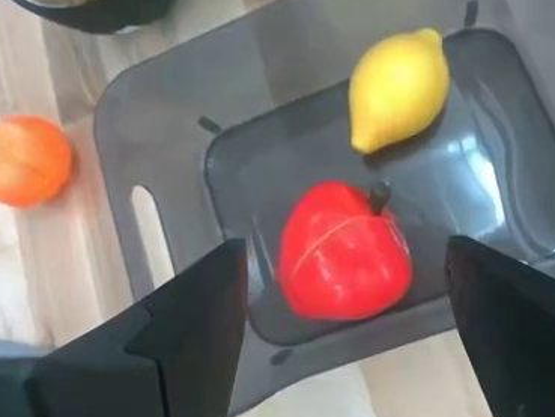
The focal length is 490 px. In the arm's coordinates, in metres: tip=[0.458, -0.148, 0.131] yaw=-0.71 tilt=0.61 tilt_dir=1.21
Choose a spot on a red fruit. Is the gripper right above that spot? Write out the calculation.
Red fruit: at (343, 247)
Spot straight below the gripper: (377, 263)
Offset right in the image ≈ -0.013 m
Offset up in the image ≈ 0.006 m
Image right, in the arm's axes = (cos(yaw), sin(yaw)) = (cos(-0.71), sin(-0.71)) = (0.758, -0.652)
Image up, in the arm's axes = (-sin(yaw), cos(yaw)) = (0.652, 0.758)
Move = offset right × image right + offset up × image up = -0.013 × (0.758, -0.652) + 0.006 × (0.652, 0.758) = (-0.006, 0.013) m
New position = tip + move = (0.458, -0.148) + (-0.006, 0.013) = (0.452, -0.135) m
Length of the move = √((-0.006)² + 0.013²) = 0.014 m
Lined up (within 0.02 m)? 0.014 < 0.02, so yes
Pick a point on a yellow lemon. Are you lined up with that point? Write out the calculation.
Yellow lemon: at (400, 89)
Spot straight below the gripper: (377, 263)
Offset right in the image ≈ 0.011 m
Offset up in the image ≈ 0.074 m
Image right, in the arm's axes = (cos(yaw), sin(yaw)) = (cos(-0.71), sin(-0.71)) = (0.758, -0.652)
Image up, in the arm's axes = (-sin(yaw), cos(yaw)) = (0.652, 0.758)
Move = offset right × image right + offset up × image up = 0.011 × (0.758, -0.652) + 0.074 × (0.652, 0.758) = (0.057, 0.049) m
New position = tip + move = (0.458, -0.148) + (0.057, 0.049) = (0.515, -0.099) m
Length of the move = √(0.057² + 0.049²) = 0.075 m
Lined up (within 0.02 m)? 0.075 ≥ 0.02, so no
